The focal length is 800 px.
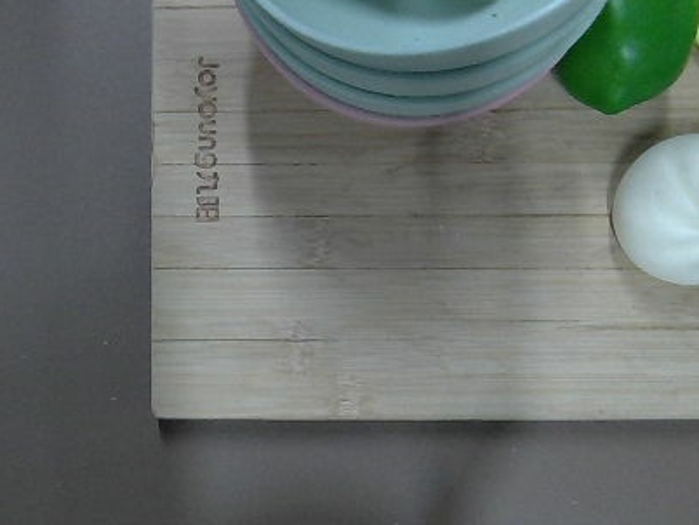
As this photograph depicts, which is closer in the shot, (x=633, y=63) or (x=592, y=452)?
(x=633, y=63)

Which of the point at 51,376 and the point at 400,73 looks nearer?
the point at 400,73

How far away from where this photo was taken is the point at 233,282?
0.343 metres

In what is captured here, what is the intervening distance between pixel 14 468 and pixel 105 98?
0.170m

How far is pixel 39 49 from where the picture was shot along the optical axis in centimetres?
35.5

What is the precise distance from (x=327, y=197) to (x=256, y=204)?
3.1 cm

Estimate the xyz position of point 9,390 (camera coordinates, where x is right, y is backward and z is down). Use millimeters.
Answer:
(-151, -342, 56)

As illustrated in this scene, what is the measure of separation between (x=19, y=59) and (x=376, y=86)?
18.4 centimetres

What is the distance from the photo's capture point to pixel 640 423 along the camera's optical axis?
359 millimetres

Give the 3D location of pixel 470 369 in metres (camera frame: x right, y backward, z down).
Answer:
(0.051, -0.347, 0.046)

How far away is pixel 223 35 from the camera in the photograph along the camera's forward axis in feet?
1.149

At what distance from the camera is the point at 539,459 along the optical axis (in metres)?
0.355

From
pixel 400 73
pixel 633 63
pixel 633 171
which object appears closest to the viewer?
pixel 400 73

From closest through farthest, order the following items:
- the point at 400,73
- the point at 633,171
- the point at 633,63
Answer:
the point at 400,73
the point at 633,63
the point at 633,171

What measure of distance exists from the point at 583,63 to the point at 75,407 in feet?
0.833

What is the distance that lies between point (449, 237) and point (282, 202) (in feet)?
0.240

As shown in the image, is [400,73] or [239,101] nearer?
[400,73]

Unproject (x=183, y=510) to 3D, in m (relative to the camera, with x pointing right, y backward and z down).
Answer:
(-0.073, -0.343, 0.109)

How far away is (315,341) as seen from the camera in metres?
0.343

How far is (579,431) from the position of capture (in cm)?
35.7

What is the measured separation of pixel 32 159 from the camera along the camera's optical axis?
0.350m

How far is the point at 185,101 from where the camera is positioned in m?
0.347

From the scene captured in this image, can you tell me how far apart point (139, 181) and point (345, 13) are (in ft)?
0.391
